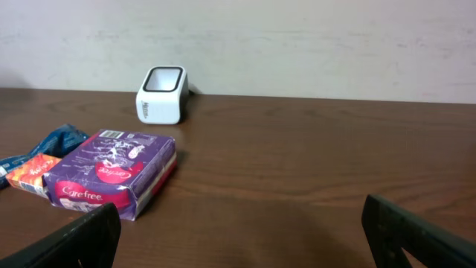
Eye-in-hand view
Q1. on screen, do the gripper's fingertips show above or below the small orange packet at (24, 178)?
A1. Below

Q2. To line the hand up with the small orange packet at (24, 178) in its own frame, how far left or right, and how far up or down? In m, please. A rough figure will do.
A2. Left 0.28 m, down 0.11 m

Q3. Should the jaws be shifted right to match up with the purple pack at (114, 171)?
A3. No

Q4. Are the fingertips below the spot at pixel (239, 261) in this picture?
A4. No

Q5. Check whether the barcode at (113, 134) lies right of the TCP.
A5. No

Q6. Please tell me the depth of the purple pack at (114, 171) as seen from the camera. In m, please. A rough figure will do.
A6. Approx. 0.28 m

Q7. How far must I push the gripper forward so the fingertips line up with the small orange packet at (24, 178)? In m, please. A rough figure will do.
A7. Approx. 0.19 m

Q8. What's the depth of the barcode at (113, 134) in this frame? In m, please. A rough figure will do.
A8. Approx. 0.35 m

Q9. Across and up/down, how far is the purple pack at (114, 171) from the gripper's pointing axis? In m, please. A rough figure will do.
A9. Left 0.14 m, down 0.09 m

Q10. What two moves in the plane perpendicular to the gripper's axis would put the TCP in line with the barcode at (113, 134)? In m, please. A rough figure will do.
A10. Left 0.18 m, down 0.08 m

